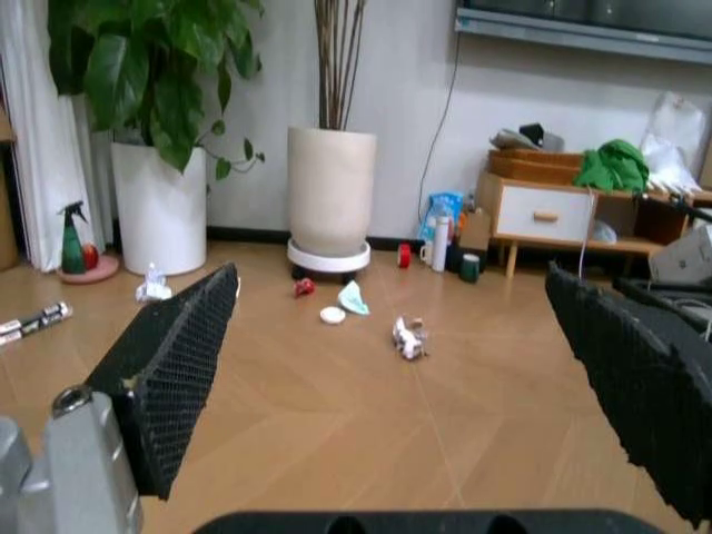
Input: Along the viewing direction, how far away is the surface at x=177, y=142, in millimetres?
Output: 1352 mm
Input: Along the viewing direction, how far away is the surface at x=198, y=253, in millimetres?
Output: 1623 mm
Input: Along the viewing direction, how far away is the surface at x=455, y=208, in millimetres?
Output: 1925 mm
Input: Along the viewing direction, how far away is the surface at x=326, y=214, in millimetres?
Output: 1490 mm
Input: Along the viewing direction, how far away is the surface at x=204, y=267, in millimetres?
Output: 1663 mm
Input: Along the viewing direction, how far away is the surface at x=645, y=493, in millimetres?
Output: 765 mm
